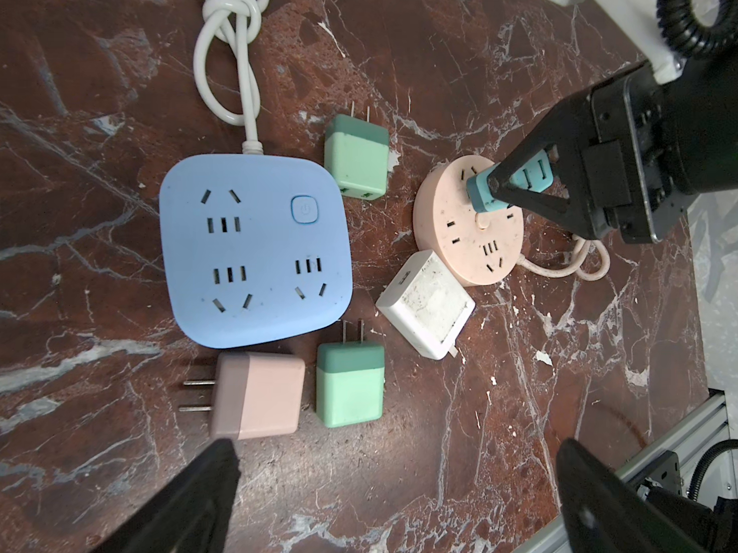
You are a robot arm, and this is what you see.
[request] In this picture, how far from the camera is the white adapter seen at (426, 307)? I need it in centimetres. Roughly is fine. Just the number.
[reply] 24
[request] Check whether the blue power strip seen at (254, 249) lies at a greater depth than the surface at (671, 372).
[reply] No
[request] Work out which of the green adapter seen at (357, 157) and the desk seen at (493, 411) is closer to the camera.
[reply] green adapter
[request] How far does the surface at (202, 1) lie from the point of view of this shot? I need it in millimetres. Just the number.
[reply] 216
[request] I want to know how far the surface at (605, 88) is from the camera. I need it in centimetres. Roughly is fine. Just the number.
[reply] 13
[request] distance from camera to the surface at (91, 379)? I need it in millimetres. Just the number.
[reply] 188
